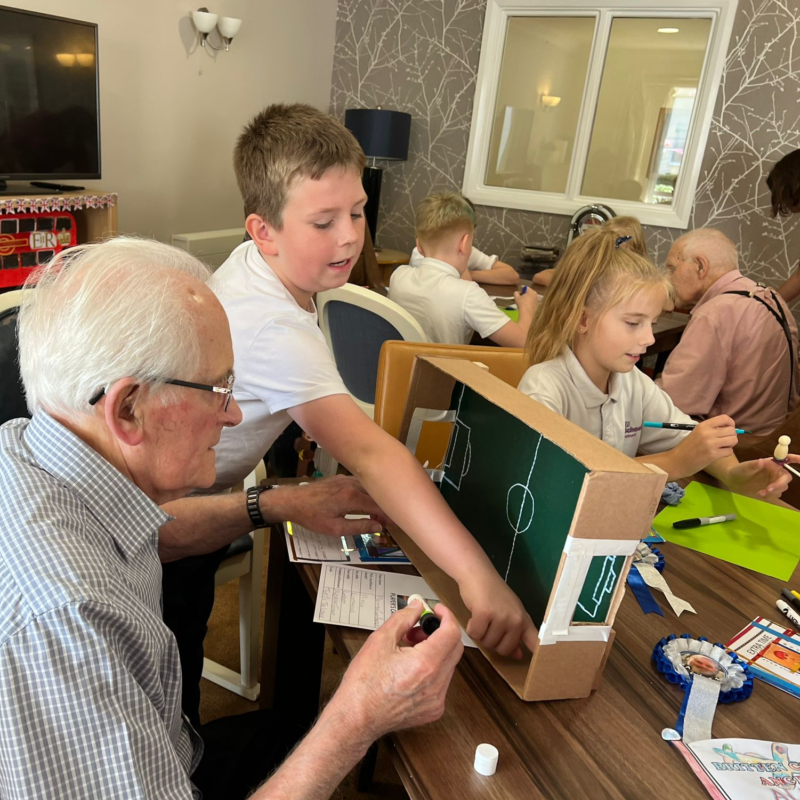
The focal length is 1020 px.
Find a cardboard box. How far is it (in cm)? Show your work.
Location: (537, 516)
Edge pixels: (468, 362), (599, 677)
Size in pixels = √((599 − 468)² + (677 − 362)²) = 341 px
Actual size ≈ 40.3 cm
Distance = focal length × actual size / size in pixels = 1020 × 40.3 / 341 = 120.5 cm
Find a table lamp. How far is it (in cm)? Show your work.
Location: (378, 148)
Edge pixels: (374, 241), (380, 108)
Size in pixels = √((380 − 374)² + (241 − 108)²) = 133 px
Actual size ≈ 54.8 cm
Distance = focal length × actual size / size in pixels = 1020 × 54.8 / 133 = 420.3 cm
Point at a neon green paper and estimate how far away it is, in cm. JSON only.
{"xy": [739, 536], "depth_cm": 151.9}
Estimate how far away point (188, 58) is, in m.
3.626
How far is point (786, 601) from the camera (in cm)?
136.7
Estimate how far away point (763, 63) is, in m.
3.586
